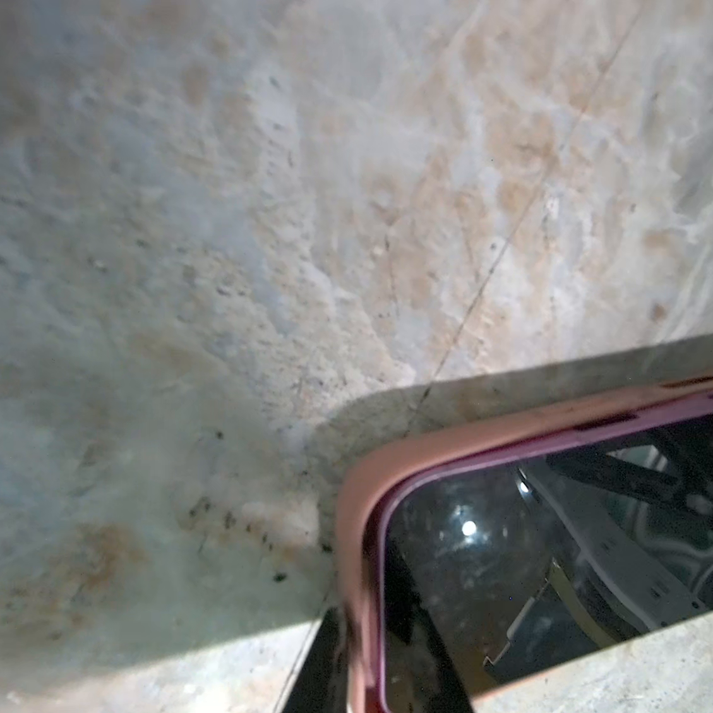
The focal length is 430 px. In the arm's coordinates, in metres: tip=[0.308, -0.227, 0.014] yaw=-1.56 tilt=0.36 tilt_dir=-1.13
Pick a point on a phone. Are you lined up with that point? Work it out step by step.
Phone: pixel (549, 564)
Where the gripper would land: (370, 630)
Gap right in the picture ≈ 0.046 m
Gap up in the picture ≈ 0.007 m
Picture right, in the arm's axes = (cos(yaw), sin(yaw)) = (cos(-1.56), sin(-1.56)) = (0.011, -1.000)
Picture up, in the arm's axes = (-sin(yaw), cos(yaw)) = (1.000, 0.011)
Move = gap right · picture right + gap up · picture up = 0.046 · (0.011, -1.000) + 0.007 · (1.000, 0.011) = (0.008, -0.046) m
Target = tip + move = (0.308, -0.227) + (0.008, -0.046) = (0.316, -0.273) m
Distance to move = √(0.008² + (-0.046)²) = 0.047 m
Lined up (within 0.02 m)? 0.047 ≥ 0.02, so no
